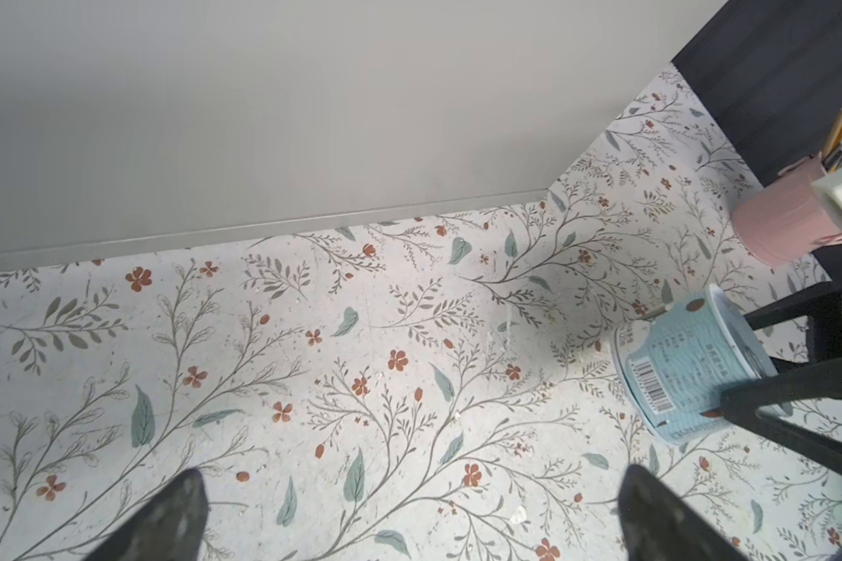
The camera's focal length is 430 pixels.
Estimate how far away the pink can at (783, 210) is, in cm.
50.6
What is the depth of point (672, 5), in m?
0.274
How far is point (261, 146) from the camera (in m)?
0.262
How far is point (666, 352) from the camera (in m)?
0.244
